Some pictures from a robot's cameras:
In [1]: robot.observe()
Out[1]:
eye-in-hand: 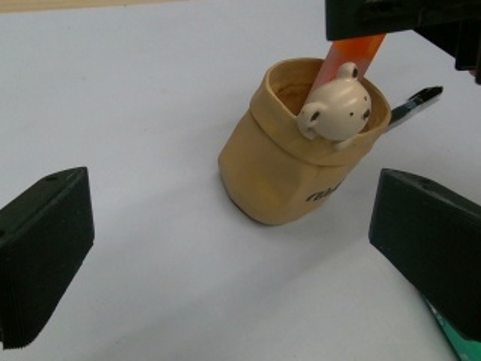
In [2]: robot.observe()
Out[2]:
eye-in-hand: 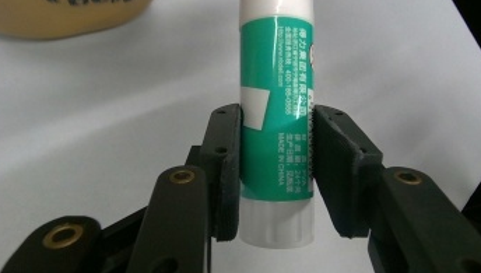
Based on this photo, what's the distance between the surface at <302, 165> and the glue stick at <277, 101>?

0.020 m

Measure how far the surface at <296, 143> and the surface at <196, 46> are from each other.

0.098 m

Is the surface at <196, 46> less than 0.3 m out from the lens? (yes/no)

Yes

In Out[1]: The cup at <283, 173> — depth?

0.178 m

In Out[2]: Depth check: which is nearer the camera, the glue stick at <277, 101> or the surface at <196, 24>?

The glue stick at <277, 101>

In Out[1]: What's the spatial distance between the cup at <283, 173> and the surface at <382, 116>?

0.067 m

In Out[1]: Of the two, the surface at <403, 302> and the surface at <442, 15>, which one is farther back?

The surface at <403, 302>

